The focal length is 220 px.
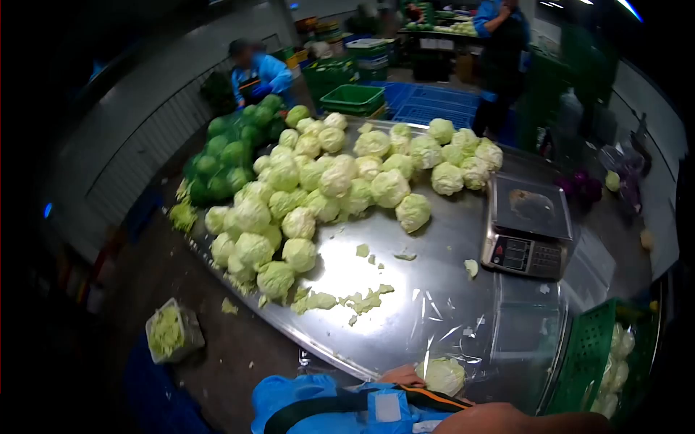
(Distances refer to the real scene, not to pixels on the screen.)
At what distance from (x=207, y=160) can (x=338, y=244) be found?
0.91 m

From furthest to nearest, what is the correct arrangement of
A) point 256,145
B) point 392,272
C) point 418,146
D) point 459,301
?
point 256,145
point 418,146
point 392,272
point 459,301

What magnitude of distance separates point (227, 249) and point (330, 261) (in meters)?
0.42

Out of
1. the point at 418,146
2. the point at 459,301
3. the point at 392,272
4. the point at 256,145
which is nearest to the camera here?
the point at 459,301

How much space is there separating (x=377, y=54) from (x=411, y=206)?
14.489 ft

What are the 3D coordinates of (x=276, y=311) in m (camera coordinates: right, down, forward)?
(-0.274, 0.352, 0.684)

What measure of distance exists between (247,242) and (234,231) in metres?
0.11

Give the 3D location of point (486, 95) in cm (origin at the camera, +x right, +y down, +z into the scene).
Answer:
(118.2, -103.3, 154.4)

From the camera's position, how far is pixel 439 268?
0.68m

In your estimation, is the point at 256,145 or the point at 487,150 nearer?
the point at 487,150

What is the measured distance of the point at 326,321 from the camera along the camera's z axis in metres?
0.65

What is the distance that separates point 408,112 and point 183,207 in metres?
2.76

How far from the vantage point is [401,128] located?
1.03 meters

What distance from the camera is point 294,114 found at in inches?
51.79

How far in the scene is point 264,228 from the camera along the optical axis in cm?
71.8

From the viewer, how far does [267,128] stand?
1.33 meters

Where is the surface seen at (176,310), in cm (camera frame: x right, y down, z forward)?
(-158.4, 88.6, 134.4)

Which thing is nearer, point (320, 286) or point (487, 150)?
point (320, 286)

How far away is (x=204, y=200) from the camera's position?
1.06m

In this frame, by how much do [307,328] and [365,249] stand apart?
1.103 ft

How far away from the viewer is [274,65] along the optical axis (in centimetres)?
148.6

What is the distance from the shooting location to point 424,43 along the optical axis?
4.36 m

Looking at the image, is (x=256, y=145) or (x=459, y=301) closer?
(x=459, y=301)
